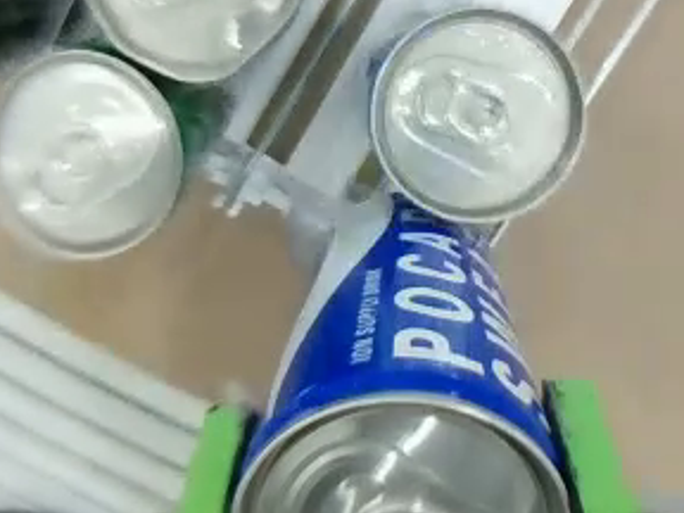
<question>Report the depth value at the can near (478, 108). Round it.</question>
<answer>about 20 centimeters</answer>
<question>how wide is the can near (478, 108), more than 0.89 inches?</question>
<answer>yes</answer>
